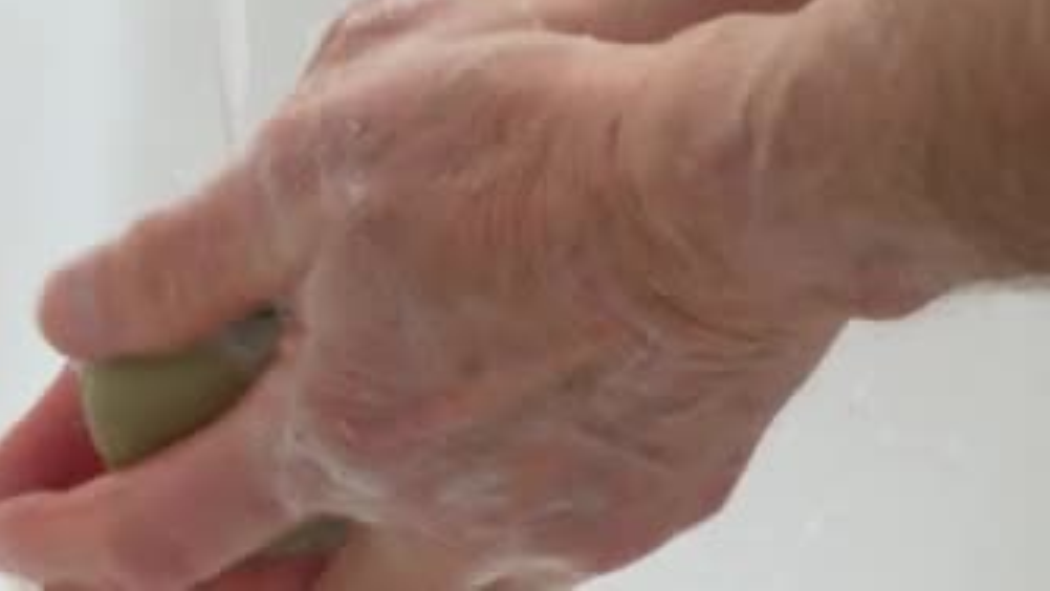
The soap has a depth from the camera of 899 millimeters.
